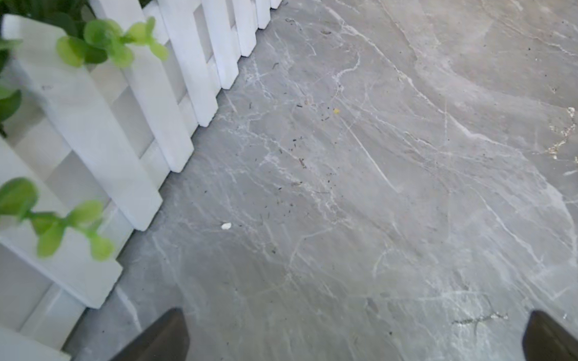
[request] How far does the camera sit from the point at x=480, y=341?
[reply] It's roughly 0.166 m from the lens.
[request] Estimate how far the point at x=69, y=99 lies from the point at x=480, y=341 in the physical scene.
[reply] approx 0.203 m
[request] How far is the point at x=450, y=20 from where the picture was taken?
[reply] It's 0.308 m away.
